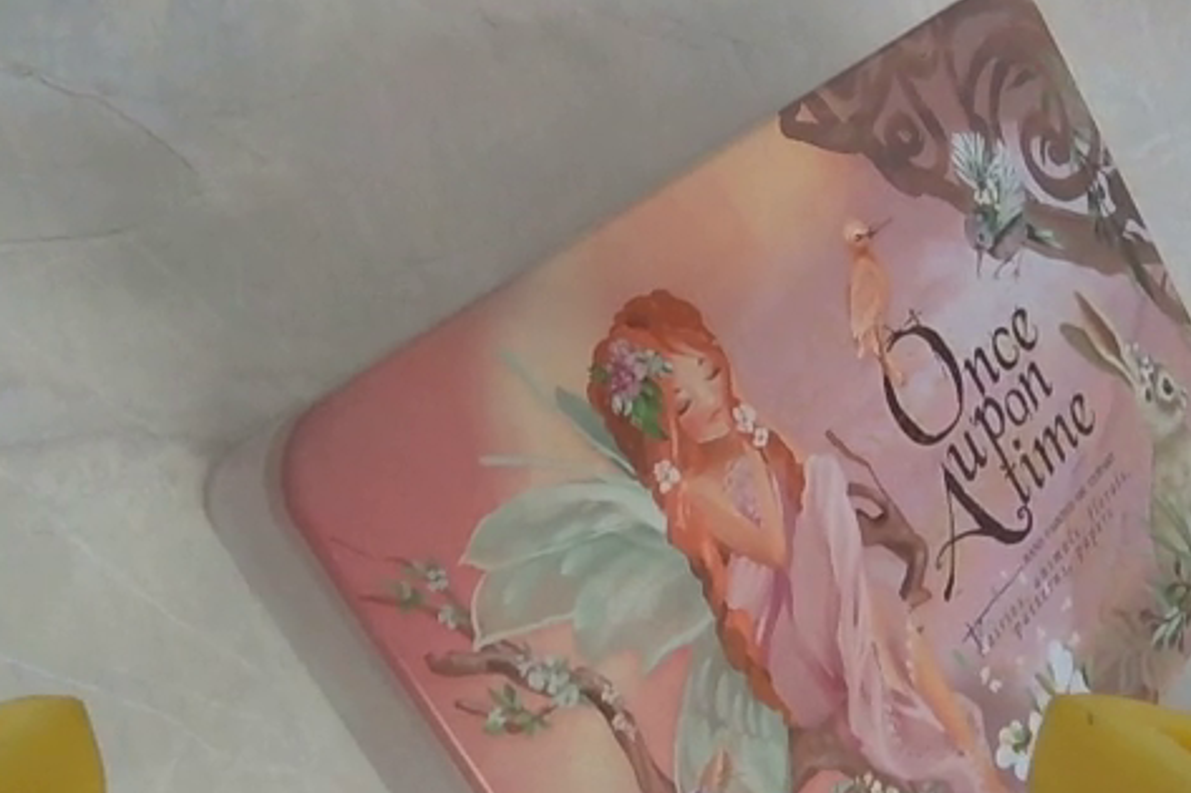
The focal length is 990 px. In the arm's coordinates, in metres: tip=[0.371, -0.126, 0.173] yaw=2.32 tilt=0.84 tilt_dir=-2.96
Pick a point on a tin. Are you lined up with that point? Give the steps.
Tin: pixel (774, 524)
Spot straight below the gripper: (215, 665)
Error right in the picture ≈ 0.087 m
Error up in the picture ≈ 0.029 m
Picture right, in the arm's axes = (cos(yaw), sin(yaw)) = (cos(2.32), sin(2.32)) = (-0.681, 0.732)
Picture up, in the arm's axes = (-sin(yaw), cos(yaw)) = (-0.732, -0.681)
Move = error right · picture right + error up · picture up = 0.087 · (-0.681, 0.732) + 0.029 · (-0.732, -0.681) = (-0.080, 0.044) m
Target = tip + move = (0.371, -0.126) + (-0.080, 0.044) = (0.291, -0.082) m
Distance to move = √((-0.080)² + 0.044²) = 0.091 m
Lined up (within 0.02 m)? 0.091 ≥ 0.02, so no
